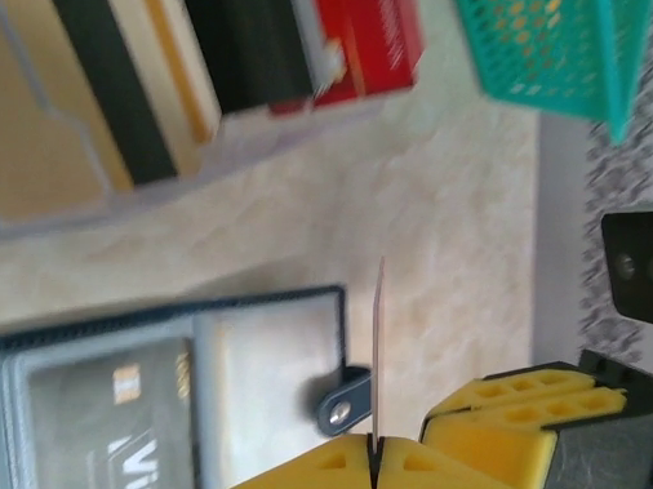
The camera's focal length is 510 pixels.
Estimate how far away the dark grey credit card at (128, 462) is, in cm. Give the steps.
Actual size ≈ 5.2 cm
Edge pixels: (36, 470), (193, 457)
Apparent size = sqrt((193 - 36)^2 + (470 - 457)^2) = 158 px
Depth = focal length * actual size / apparent size = 510 * 5.2 / 158 = 16.8 cm
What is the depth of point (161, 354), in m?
0.17
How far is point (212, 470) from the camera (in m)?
0.19
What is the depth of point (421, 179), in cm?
34.1
